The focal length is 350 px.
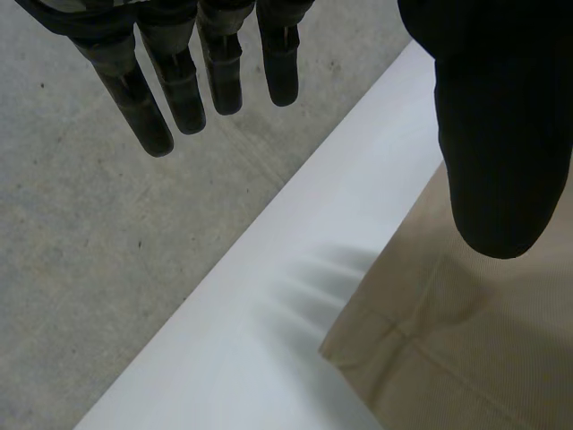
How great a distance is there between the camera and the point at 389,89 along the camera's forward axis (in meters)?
0.539

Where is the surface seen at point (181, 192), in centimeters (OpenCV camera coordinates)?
(-15.0, -3.7, 49.8)

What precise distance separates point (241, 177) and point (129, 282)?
0.707ft

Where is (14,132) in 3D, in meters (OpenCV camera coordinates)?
(-0.327, -0.103, 0.417)

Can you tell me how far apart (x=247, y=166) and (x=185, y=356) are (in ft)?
0.937

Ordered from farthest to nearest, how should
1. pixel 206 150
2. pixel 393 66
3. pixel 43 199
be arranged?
1. pixel 393 66
2. pixel 206 150
3. pixel 43 199

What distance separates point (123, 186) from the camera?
467 mm

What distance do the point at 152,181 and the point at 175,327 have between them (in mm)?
198

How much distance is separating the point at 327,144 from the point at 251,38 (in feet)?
0.648

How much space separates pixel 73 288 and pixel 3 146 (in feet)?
0.621

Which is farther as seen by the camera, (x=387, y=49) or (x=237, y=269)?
(x=387, y=49)

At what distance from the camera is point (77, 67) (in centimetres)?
44.1

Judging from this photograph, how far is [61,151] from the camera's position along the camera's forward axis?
0.437m

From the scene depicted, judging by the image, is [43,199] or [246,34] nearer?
[43,199]

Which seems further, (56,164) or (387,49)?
(387,49)

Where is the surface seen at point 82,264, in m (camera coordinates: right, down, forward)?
(-0.265, 0.060, 0.451)

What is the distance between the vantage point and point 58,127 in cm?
43.5

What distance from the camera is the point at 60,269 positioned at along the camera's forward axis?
441 millimetres

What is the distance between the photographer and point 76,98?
44.2 cm

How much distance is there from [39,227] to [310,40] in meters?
0.479

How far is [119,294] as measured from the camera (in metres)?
0.470

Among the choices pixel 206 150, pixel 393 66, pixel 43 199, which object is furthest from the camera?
pixel 393 66

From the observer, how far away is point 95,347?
1.511 ft
